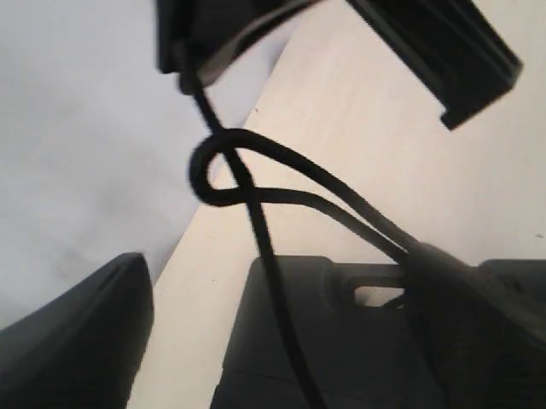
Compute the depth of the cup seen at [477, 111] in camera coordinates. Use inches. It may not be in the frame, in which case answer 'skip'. skip
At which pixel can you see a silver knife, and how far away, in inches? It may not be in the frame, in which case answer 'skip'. skip
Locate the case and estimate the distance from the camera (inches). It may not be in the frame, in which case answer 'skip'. [342, 340], 12.1 inches
